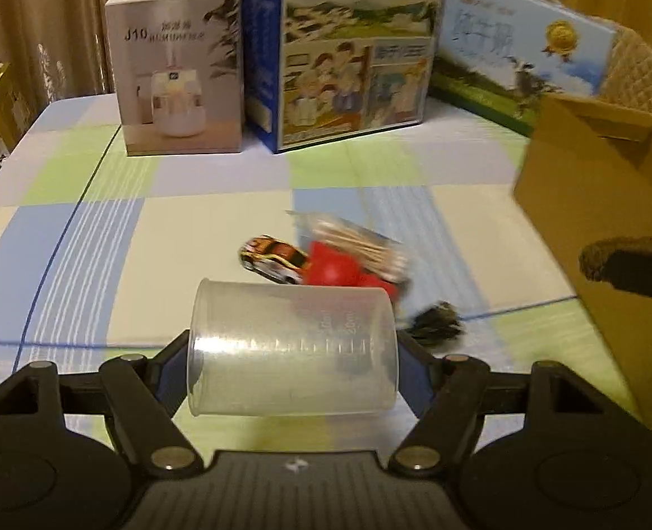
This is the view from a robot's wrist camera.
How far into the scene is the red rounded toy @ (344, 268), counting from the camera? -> Approximately 285 mm
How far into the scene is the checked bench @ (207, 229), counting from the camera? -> Approximately 359 mm
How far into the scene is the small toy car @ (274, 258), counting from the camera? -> Approximately 315 mm
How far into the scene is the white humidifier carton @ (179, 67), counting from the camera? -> Approximately 365 mm
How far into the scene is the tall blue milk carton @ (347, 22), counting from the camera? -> Approximately 381 mm
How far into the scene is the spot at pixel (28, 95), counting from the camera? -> Approximately 1153 mm
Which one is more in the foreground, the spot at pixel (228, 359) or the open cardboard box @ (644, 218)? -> The spot at pixel (228, 359)
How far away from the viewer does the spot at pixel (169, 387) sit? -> Approximately 110 mm
